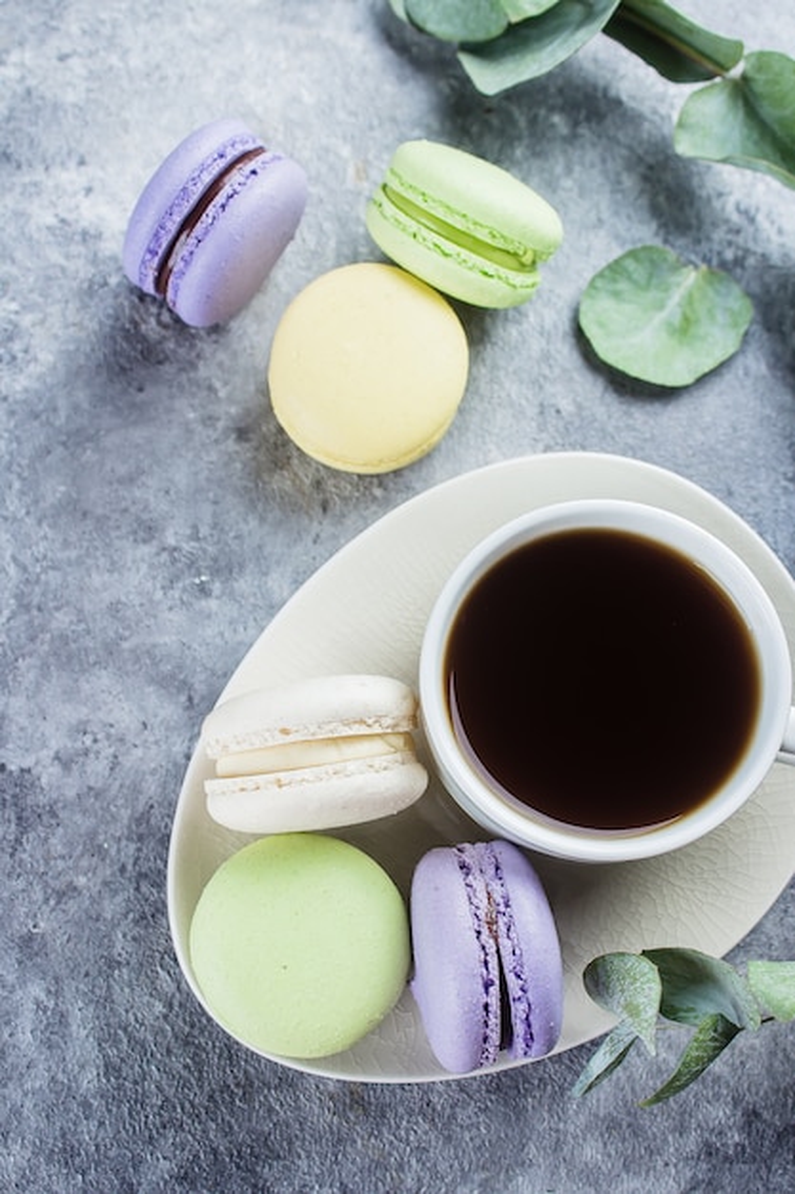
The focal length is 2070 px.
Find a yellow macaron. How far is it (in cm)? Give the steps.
Pixel: (368, 369)
Edge pixels: (342, 468), (393, 266)
Apparent size = sqrt((393 - 342)^2 + (468 - 266)^2) = 208 px
True size ≈ 4.5 cm
Depth = focal length * true size / apparent size = 2070 * 4.5 / 208 = 44.8 cm
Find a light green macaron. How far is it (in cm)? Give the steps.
Pixel: (300, 945)
Edge pixels: (288, 1055), (311, 834)
Apparent size = sqrt((311 - 288)^2 + (1055 - 834)^2) = 222 px
True size ≈ 4.5 cm
Depth = focal length * true size / apparent size = 2070 * 4.5 / 222 = 42.0 cm
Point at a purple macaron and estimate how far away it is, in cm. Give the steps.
Pixel: (485, 956)
Edge pixels: (469, 845), (496, 1059)
Apparent size = sqrt((496 - 469)^2 + (1059 - 845)^2) = 216 px
True size ≈ 4.3 cm
Depth = focal length * true size / apparent size = 2070 * 4.3 / 216 = 41.2 cm
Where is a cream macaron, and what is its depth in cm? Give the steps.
Pixel: (313, 754)
Edge pixels: (204, 782), (410, 737)
Apparent size = sqrt((410 - 204)^2 + (782 - 737)^2) = 211 px
True size ≈ 4.2 cm
Depth = focal length * true size / apparent size = 2070 * 4.2 / 211 = 41.2 cm
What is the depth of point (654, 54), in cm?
47.3
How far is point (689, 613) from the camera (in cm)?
42.2
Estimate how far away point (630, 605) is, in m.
0.428
